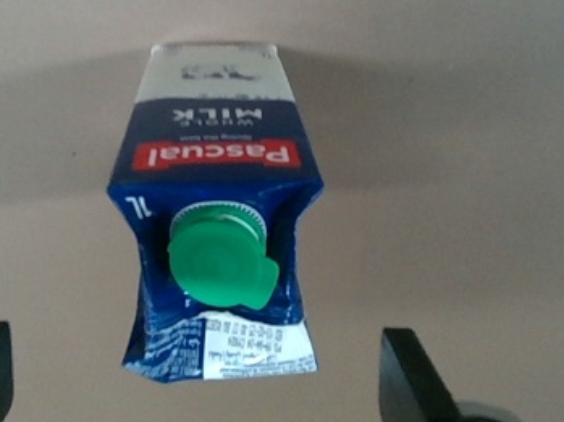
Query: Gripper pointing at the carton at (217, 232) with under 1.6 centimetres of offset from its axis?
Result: No.
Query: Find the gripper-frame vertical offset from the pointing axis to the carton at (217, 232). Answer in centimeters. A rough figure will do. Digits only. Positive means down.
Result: -3
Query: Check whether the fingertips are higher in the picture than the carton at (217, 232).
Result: No.
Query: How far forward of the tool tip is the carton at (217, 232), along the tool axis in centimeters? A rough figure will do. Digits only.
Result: 3
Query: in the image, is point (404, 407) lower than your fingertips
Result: Yes.
